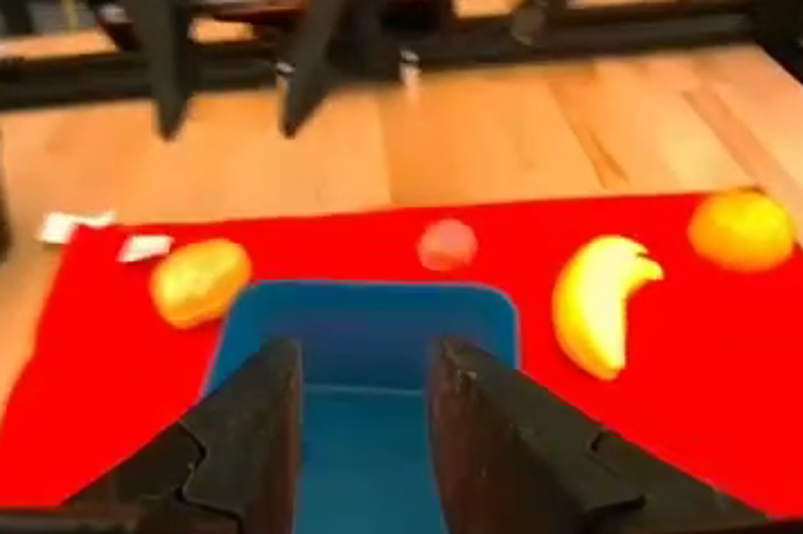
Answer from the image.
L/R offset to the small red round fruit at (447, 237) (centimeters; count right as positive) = 7.4
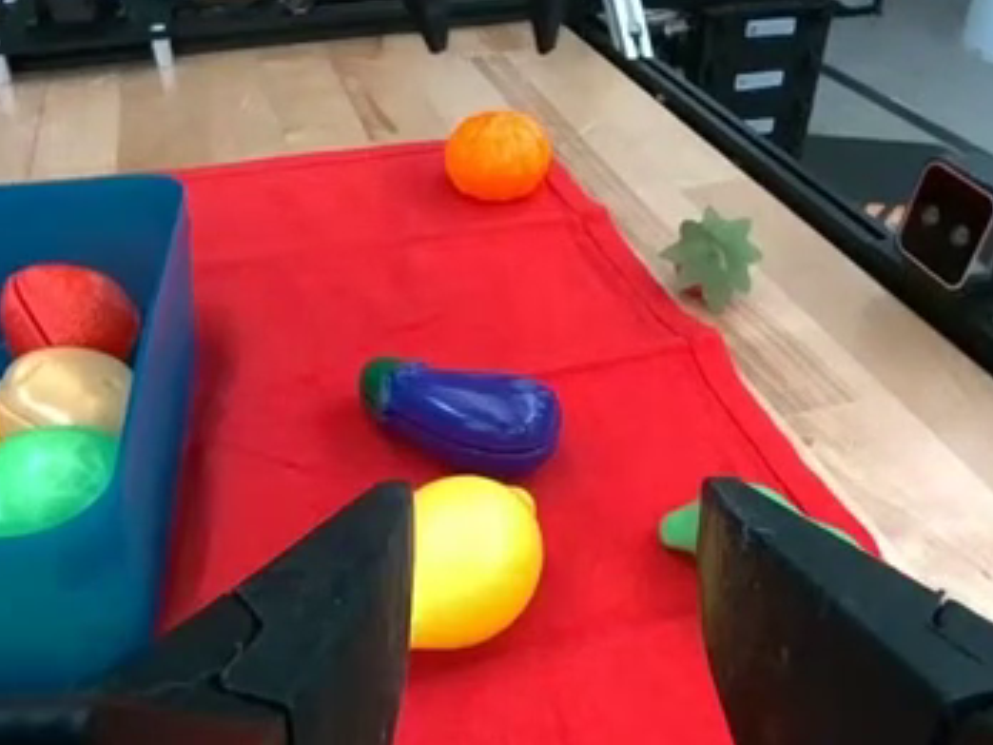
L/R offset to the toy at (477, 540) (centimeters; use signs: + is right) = -1.0
